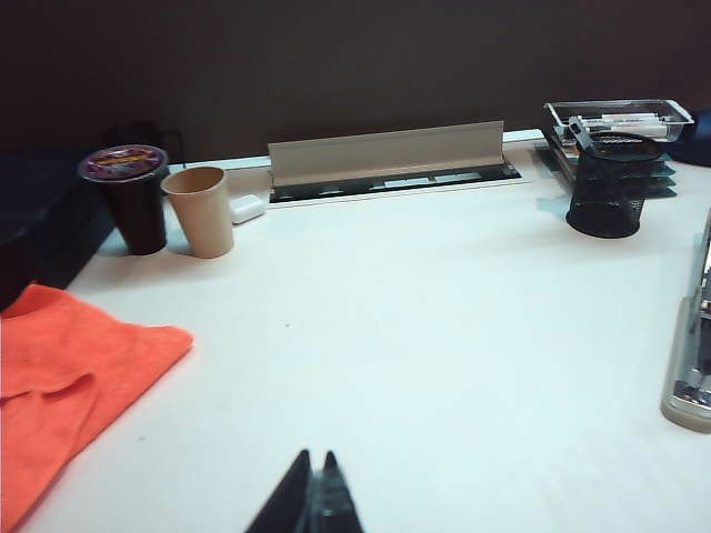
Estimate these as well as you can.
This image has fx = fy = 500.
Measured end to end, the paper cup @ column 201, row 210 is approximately 11 centimetres.
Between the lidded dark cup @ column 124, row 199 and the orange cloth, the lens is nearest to the orange cloth.
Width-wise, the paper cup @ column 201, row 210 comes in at 6 centimetres.
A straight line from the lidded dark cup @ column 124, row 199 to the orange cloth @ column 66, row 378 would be 22 centimetres long.
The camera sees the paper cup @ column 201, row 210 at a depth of 58 centimetres.
